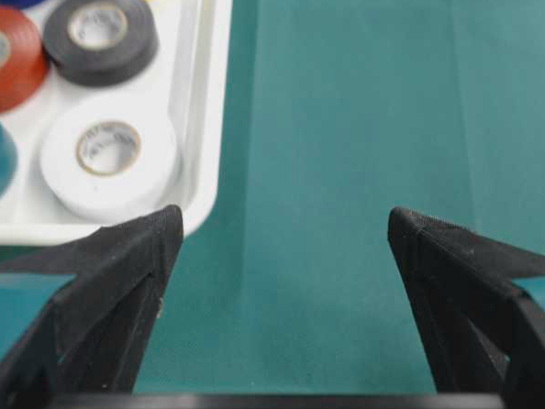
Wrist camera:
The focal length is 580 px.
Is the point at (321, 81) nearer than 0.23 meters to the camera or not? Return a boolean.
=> false
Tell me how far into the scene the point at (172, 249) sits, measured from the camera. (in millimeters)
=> 157 millimeters
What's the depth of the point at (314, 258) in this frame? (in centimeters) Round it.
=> 32 centimeters
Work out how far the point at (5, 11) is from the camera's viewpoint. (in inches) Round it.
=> 15 inches
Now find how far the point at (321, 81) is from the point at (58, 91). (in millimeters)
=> 166 millimeters
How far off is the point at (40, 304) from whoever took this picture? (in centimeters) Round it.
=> 9 centimeters
